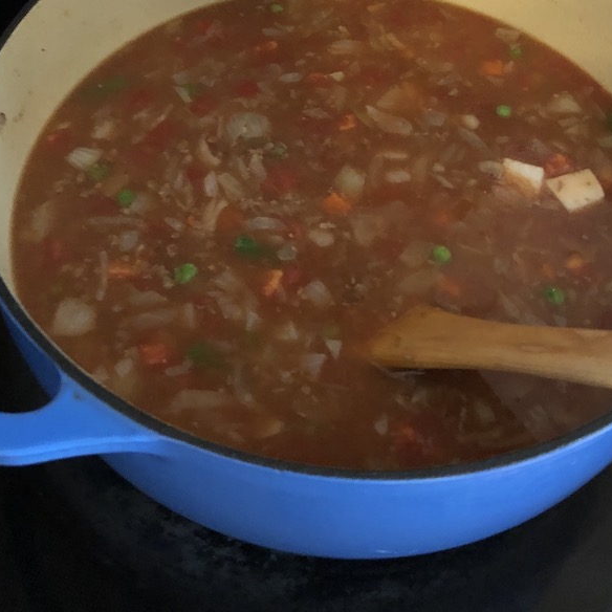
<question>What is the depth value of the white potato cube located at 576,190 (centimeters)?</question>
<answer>49.8 cm</answer>
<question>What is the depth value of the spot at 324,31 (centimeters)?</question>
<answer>54.7 cm</answer>
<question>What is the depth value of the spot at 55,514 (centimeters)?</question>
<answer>44.1 cm</answer>
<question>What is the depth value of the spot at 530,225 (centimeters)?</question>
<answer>48.6 cm</answer>
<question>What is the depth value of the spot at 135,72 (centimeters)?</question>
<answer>52.3 cm</answer>
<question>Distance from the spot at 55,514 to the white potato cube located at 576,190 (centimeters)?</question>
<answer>22.4 cm</answer>
